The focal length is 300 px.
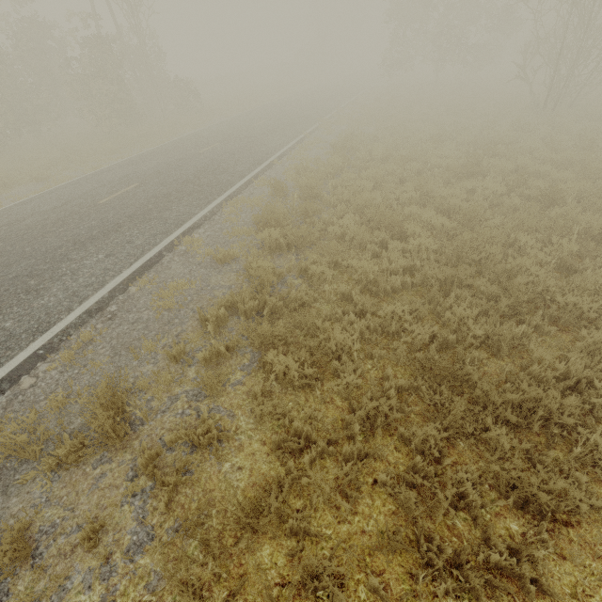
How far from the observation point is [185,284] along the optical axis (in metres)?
6.23

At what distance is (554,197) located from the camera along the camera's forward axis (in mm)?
7730

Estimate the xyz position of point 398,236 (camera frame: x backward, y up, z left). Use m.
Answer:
(-7.63, 1.63, -2.47)

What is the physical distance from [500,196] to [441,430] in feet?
27.9

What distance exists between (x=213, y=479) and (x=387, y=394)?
2.36 metres

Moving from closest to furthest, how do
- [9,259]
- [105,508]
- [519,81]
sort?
[105,508] → [9,259] → [519,81]

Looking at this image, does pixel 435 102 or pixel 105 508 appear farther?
pixel 435 102

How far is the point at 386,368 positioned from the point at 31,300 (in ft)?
21.9

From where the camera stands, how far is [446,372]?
12.8ft

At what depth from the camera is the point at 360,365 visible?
14.4 feet

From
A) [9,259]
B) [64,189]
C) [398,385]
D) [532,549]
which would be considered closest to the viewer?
[532,549]

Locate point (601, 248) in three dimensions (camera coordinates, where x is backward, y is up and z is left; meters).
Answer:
(-6.27, 1.09, -6.26)

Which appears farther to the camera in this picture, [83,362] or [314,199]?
[314,199]

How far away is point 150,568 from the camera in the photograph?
9.31 feet

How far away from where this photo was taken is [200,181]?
1067 cm

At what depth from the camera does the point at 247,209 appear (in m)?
9.08

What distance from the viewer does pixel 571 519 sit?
286 cm

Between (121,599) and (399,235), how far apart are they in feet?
24.5

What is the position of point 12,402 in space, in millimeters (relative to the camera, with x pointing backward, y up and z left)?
(-4277, -1437, 4097)

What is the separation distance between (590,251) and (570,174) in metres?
3.94

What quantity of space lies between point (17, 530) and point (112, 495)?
31.0 inches

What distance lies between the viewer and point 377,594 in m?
2.69

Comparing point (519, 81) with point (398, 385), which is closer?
point (398, 385)
